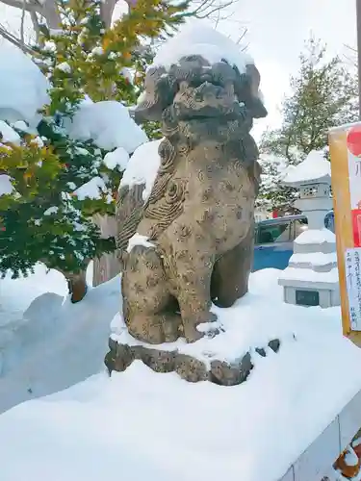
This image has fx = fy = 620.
camera to the carved stone base at pixel (186, 364) distance pls
Round it. Don't use digits. Two hundred forty-five centimetres
I need the actual distance from the carved stone base at pixel (186, 364) to the stone guardian lion statue at pixel (192, 199), not the on-screen one. Round it. Don't use digits. Sixty-five centimetres
So how far away from us is the stone guardian lion statue at pixel (192, 199) in this picture? Round it. Don't use digits. Two hundred forty-five centimetres
The spot at pixel (132, 26) is how far from the camera? Round it. Don't use digits. Three hundred sixty-two centimetres
At what distance from the camera does the spot at pixel (176, 278) appear? Round it. Don't use digits. Two hundred fifty-three centimetres
Checking: how far is the spot at pixel (143, 303) from my camera right now? Round it. Don't use digits. Two hundred fifty-nine centimetres
What's the straight distance from the spot at pixel (132, 26) over to the spot at pixel (193, 253)? Round it. Don't use digits. One hundred seventy-seven centimetres
